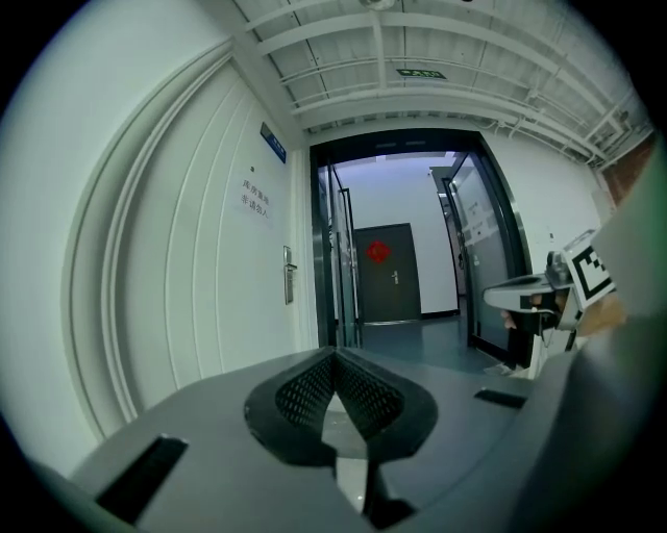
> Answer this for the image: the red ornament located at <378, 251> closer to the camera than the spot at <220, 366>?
No.
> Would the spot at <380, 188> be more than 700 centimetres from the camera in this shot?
No.
